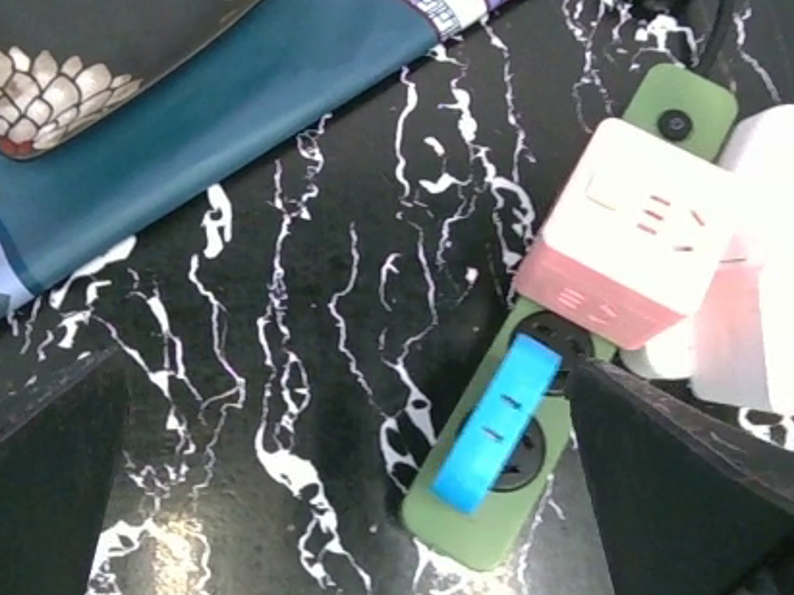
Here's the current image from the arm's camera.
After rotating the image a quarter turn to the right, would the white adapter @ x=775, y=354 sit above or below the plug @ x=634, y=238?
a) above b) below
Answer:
b
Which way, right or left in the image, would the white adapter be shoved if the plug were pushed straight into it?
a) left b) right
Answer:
b
